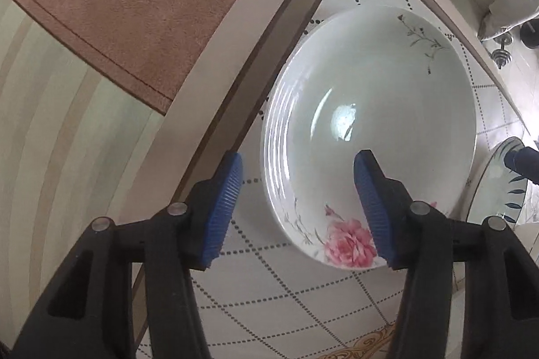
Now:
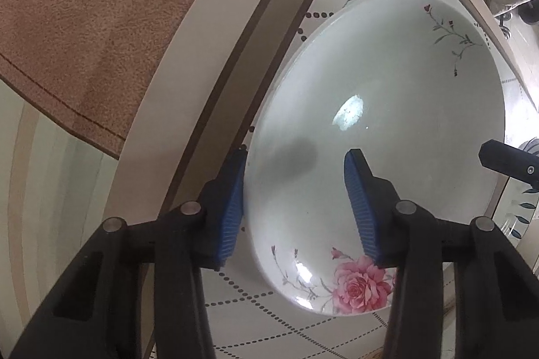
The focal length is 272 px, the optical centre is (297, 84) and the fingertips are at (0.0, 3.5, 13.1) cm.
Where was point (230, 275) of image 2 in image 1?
[240, 224]
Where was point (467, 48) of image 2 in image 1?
[438, 51]
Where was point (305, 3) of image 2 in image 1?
[309, 13]
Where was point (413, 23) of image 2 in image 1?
[391, 30]
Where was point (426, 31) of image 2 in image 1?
[402, 36]
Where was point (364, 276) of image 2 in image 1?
[352, 237]
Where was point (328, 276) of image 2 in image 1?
[321, 229]
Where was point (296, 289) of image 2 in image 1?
[294, 230]
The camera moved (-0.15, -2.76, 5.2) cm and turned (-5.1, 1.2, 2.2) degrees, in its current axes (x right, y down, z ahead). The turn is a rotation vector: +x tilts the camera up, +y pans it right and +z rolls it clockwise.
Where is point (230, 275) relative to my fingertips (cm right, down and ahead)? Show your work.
Match in image 1: (240, 224)
Lens distortion: too large to triangulate
Depth by eye ≈ 13.0 cm
Right of the camera ≈ -4.0 cm
Down from the camera ≈ 11.4 cm
Offset = (right, down, depth) − fingertips = (-4.0, 11.4, 13.0) − (0.0, 3.5, 13.1) = (-4.0, 7.9, -0.1) cm
Between the fingers? no
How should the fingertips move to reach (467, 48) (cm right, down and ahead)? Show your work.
Match in image 1: (438, 51)
Lens distortion: too large to triangulate
Depth by eye ≈ 16.2 cm
Right of the camera ≈ 11.9 cm
Down from the camera ≈ -2.5 cm
Offset = (right, down, depth) − fingertips = (11.9, -2.5, 16.2) − (0.0, 3.5, 13.1) = (11.9, -6.0, 3.1) cm
Between the fingers? no
